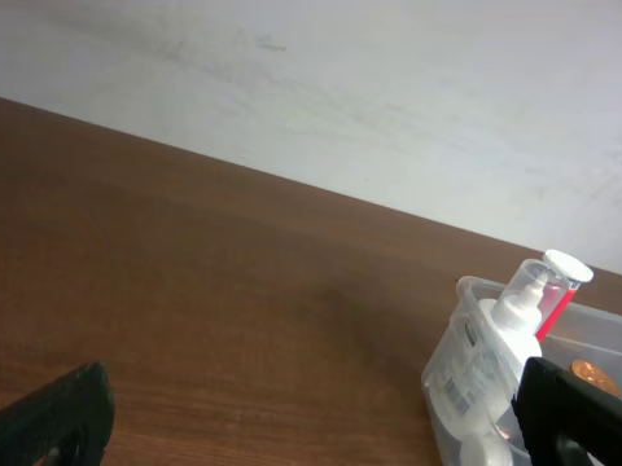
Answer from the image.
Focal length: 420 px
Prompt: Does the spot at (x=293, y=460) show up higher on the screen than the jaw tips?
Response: No.

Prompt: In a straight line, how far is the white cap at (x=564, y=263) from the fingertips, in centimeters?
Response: 26.6 centimeters.

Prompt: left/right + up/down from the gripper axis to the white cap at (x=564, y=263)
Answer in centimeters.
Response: 17.4 centimeters to the right and 7.7 centimeters down.

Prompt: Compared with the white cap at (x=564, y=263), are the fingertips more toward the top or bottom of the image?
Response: Bottom.

